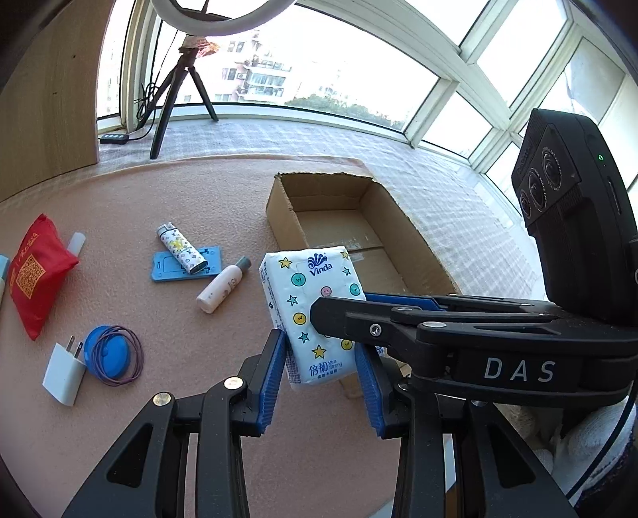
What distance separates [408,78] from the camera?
22.71 inches

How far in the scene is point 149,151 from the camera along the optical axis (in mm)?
310

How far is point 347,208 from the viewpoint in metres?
0.379

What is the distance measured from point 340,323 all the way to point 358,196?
0.993 ft

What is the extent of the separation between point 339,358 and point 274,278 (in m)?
0.053

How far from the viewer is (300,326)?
0.120 meters

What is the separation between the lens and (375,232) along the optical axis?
37.0cm

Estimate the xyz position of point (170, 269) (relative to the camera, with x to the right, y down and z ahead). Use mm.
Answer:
(-155, -2, 220)

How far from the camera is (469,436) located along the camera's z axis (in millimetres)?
52

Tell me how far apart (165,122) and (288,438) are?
1.512 ft

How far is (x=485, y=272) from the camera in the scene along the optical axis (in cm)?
48.8

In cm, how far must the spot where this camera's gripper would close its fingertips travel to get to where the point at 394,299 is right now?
4.6

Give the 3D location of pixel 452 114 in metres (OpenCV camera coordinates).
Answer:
(0.576, -0.688, 0.791)

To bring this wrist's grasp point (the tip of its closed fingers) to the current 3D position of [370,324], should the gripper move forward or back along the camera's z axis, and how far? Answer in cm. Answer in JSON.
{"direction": "back", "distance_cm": 3.6}

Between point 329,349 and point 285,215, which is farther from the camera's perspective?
point 285,215

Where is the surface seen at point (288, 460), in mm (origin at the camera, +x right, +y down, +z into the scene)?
(-28, 165, 167)

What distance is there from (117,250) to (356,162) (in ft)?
1.584

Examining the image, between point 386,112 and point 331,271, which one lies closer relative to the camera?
point 331,271

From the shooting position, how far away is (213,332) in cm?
21.0

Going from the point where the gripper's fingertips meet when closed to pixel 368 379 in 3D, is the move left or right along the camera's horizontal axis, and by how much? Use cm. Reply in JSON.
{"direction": "right", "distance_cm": 1.9}

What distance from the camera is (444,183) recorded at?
712 millimetres

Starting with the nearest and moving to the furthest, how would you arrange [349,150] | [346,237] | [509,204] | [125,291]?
1. [125,291]
2. [346,237]
3. [349,150]
4. [509,204]

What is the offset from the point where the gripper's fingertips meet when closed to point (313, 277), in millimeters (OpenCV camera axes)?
(-4, -32, 1)

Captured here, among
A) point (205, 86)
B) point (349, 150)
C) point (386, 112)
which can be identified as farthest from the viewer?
point (386, 112)

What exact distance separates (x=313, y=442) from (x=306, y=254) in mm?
172

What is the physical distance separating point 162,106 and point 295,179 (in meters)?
0.275

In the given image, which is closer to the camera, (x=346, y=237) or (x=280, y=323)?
(x=280, y=323)
